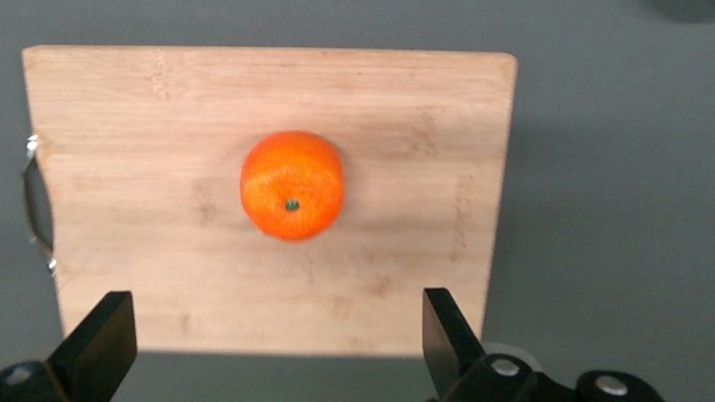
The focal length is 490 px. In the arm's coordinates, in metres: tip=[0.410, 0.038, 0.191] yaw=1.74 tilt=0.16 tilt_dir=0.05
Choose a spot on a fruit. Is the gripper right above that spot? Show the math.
Fruit: at (291, 174)
Where the gripper would land: (298, 184)
Offset right in the picture ≈ -0.003 m
Offset up in the picture ≈ 0.006 m
Picture right, in the arm's axes = (cos(yaw), sin(yaw)) = (cos(1.74), sin(1.74)) = (-0.168, 0.986)
Picture up, in the arm's axes = (-sin(yaw), cos(yaw)) = (-0.986, -0.168)
Move = offset right × picture right + offset up × picture up = -0.003 × (-0.168, 0.986) + 0.006 × (-0.986, -0.168) = (-0.005, -0.004) m
Target = tip + move = (0.410, 0.038) + (-0.005, -0.004) = (0.405, 0.034) m
Distance to move = √((-0.005)² + (-0.004)²) = 0.006 m
Lined up (within 0.02 m)? 0.006 < 0.02, so yes
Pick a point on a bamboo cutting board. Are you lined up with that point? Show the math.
Bamboo cutting board: at (148, 130)
Where the gripper would land: (298, 184)
Offset right in the picture ≈ -0.106 m
Offset up in the picture ≈ 0.022 m
Picture right, in the arm's axes = (cos(yaw), sin(yaw)) = (cos(1.74), sin(1.74)) = (-0.168, 0.986)
Picture up, in the arm's axes = (-sin(yaw), cos(yaw)) = (-0.986, -0.168)
Move = offset right × picture right + offset up × picture up = -0.106 × (-0.168, 0.986) + 0.022 × (-0.986, -0.168) = (-0.004, -0.108) m
Target = tip + move = (0.410, 0.038) + (-0.004, -0.108) = (0.406, -0.070) m
Distance to move = √((-0.004)² + (-0.108)²) = 0.108 m
Lined up (within 0.02 m)? 0.108 ≥ 0.02, so no
